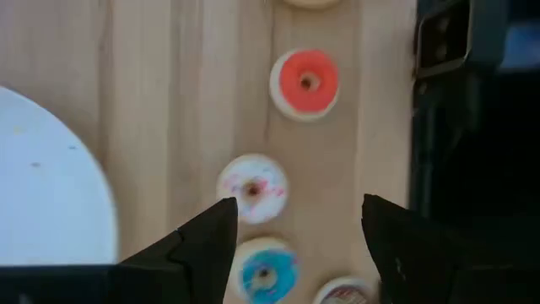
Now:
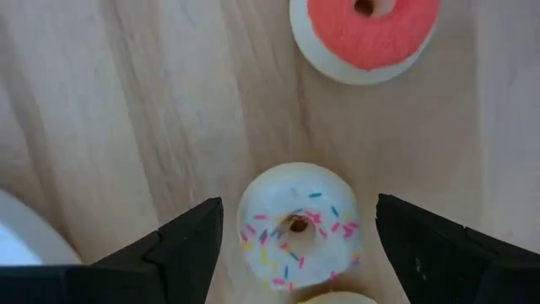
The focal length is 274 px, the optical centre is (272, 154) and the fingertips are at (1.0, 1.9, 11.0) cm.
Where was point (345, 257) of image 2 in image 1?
[275, 208]
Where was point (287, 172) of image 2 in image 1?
[252, 158]
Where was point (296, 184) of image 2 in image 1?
[256, 164]
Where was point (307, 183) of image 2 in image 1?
[262, 165]
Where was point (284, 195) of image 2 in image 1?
[249, 169]
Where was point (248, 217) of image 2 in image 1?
[226, 176]
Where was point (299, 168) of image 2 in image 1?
[259, 156]
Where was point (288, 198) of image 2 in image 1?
[251, 169]
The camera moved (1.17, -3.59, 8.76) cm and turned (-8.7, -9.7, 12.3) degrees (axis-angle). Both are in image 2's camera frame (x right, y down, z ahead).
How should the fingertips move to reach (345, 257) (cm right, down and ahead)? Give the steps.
Match in image 1: (275, 208)
Lens distortion: small
Without the rotation = (275, 208) rotated by (8.7, 9.7, -12.3) degrees = (328, 160)
Disparity in y = 160 − 257 = -97 px
Pixels from centre = 160 − 154 = 6 px
Depth = (focal length × move down − pixels from centre × move ahead) / disparity = (274 × (-3.59) − 6 × 8.76) / (-97) = (-983.66 − 52.56) / (-97) = -1036.22 / (-97) = 10.7 cm
Right of the camera = (x − centre x) × depth / focal length = (345 − 272) × 10.7 / 274 = 2.9 cm
Down from the camera = (y − centre y) × depth / focal length = (257 − 154) × 10.7 / 274 = 4.0 cm
From the fingertips = (right, down, depth) − fingertips = (2.9, 4.0, 10.7) − (1.0, 1.9, 11.0) = (1.9, 2.1, -0.3) cm
Between the fingers? no
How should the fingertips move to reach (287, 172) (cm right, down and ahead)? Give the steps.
Match in image 1: (252, 158)
Lens distortion: small
Without the rotation = (252, 158) rotated by (8.7, 9.7, -12.3) degrees = (295, 116)
Disparity in y = 116 − 172 = -56 px
Pixels from centre = 116 − 154 = -38 px
Depth = (focal length × move down − pixels from centre × move ahead) / disparity = (274 × (-3.59) − (-38) × 8.76) / (-56) = (-983.66 − (-332.88)) / (-56) = -650.78 / (-56) = 11.6 cm
Right of the camera = (x − centre x) × depth / focal length = (287 − 272) × 11.6 / 274 = 0.6 cm
Down from the camera = (y − centre y) × depth / focal length = (172 − 154) × 11.6 / 274 = 0.8 cm
From the fingertips = (right, down, depth) − fingertips = (0.6, 0.8, 11.6) − (1.0, 1.9, 11.0) = (-0.4, -1.1, 0.6) cm
Between the fingers? maybe
